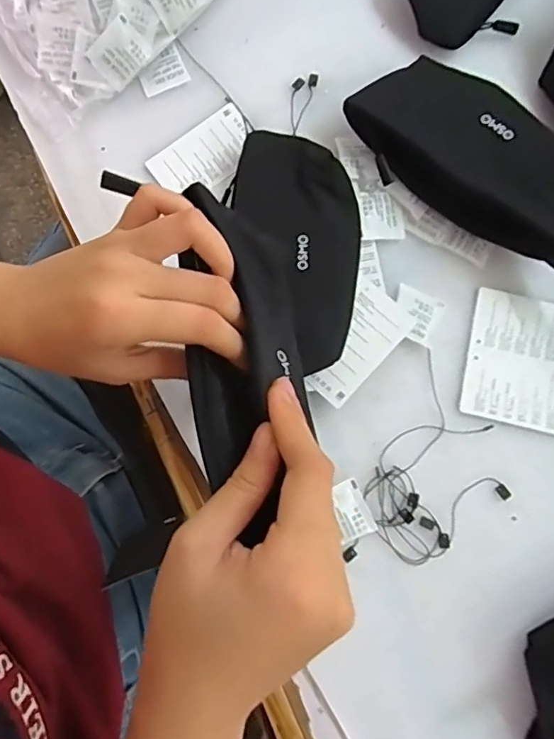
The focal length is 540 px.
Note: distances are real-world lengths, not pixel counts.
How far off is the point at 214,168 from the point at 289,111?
82 mm

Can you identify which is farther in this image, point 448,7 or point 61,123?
point 448,7

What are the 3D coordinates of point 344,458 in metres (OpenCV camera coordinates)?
(0.046, 0.064, 0.424)

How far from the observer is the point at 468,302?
45.0 cm

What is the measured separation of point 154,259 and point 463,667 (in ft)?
1.20

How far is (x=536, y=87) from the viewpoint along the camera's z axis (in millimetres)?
479

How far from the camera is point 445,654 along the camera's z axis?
423 millimetres

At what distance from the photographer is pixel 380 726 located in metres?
0.42

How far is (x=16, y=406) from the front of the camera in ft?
1.32

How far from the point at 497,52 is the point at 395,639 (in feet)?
1.57

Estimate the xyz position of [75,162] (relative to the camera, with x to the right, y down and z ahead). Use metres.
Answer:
(-0.171, -0.175, 0.419)

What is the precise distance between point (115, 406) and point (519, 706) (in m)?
0.43

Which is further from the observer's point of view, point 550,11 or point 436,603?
point 550,11

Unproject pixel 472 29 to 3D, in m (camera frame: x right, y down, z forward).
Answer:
(0.163, -0.292, 0.464)

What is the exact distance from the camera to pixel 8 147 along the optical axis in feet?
3.70

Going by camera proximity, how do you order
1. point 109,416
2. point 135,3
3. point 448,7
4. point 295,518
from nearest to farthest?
point 295,518 < point 135,3 < point 448,7 < point 109,416

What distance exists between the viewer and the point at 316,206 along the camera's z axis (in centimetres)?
39.1

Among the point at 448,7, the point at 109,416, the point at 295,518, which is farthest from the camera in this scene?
the point at 109,416

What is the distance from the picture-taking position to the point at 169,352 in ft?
0.88

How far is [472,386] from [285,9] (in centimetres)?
35.4

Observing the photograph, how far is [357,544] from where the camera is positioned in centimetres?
41.8

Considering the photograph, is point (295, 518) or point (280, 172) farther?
point (280, 172)

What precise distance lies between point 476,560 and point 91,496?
282 mm
